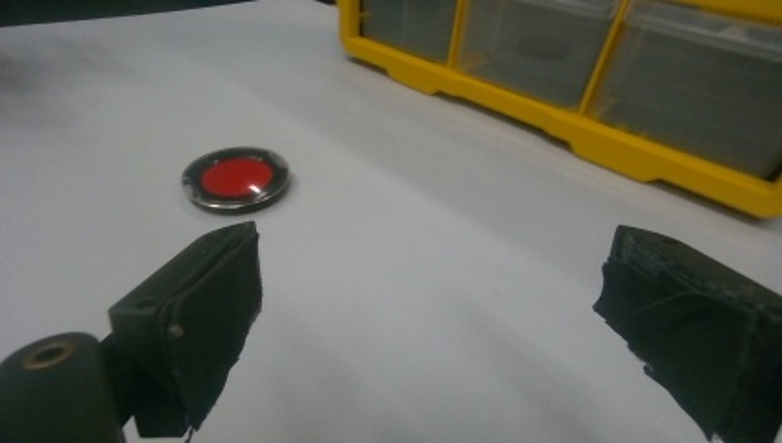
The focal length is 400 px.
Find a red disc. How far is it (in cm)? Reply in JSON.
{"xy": [236, 178], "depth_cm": 23.9}
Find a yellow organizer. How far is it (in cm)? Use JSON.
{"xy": [642, 78], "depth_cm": 26.1}
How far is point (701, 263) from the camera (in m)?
0.072
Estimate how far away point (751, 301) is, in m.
0.061
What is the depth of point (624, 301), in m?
0.084
